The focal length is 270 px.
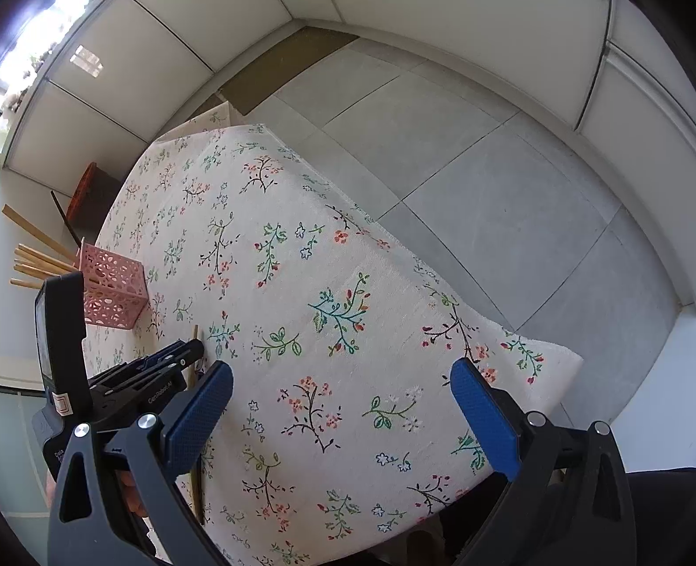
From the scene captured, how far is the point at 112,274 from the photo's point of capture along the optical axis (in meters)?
0.231

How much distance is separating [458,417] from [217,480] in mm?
227

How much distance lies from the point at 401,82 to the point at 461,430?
71.6cm

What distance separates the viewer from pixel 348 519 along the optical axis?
14.6cm

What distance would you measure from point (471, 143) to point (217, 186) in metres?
0.463

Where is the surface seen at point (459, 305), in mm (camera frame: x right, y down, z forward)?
(80, 16, 184)

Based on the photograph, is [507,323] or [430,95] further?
[430,95]

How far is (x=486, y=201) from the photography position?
418 mm

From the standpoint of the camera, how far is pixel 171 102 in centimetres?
74.1

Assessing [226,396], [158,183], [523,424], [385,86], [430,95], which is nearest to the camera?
[523,424]

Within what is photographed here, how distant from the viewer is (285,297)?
0.200 meters

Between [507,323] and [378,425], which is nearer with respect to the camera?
[378,425]

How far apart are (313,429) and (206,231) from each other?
21.4 centimetres

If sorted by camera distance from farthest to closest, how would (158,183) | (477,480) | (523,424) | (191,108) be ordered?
(191,108)
(158,183)
(477,480)
(523,424)

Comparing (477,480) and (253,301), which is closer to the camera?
(477,480)

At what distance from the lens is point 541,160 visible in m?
0.391

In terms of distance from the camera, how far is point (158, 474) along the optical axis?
0.132ft

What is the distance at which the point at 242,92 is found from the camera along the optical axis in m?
0.763

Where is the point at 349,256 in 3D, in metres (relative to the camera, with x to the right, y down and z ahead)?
(0.001, -0.019, 0.189)

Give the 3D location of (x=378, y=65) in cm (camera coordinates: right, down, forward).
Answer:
(9.0, -60.8, 57.7)

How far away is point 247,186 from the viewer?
0.242m

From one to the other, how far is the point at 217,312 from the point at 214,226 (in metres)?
0.089

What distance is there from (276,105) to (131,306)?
69.4 cm
